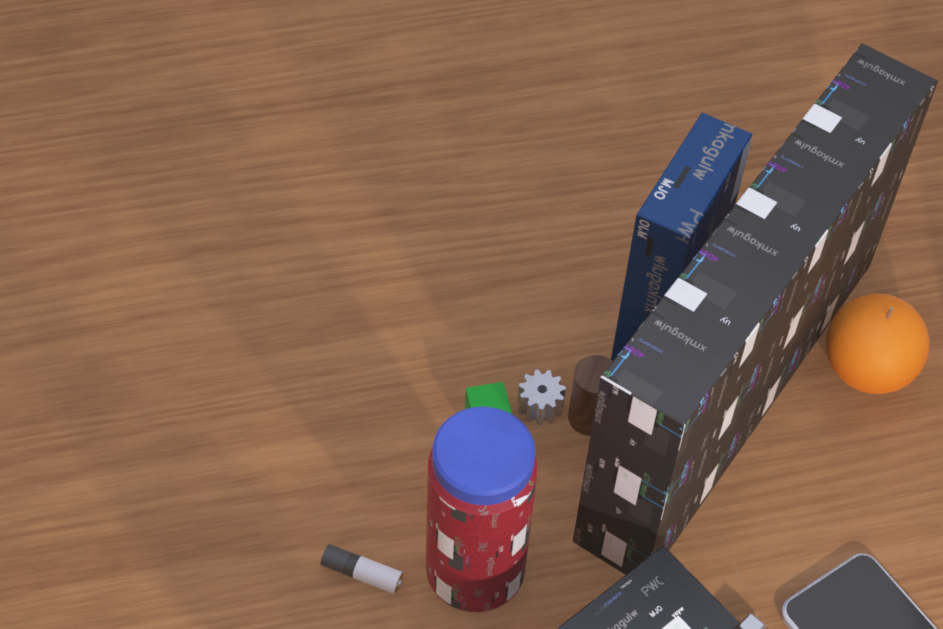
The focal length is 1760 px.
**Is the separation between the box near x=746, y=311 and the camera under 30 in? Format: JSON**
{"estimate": false}

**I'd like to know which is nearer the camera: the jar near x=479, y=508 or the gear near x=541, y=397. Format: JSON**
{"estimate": "jar"}

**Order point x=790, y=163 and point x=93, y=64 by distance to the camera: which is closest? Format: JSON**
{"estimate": "point x=790, y=163"}

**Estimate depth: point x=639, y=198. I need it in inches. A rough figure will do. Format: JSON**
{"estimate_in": 50}

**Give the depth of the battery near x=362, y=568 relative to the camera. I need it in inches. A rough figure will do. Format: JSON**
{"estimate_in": 42}

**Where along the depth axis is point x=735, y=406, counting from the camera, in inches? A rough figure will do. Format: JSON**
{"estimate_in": 41}

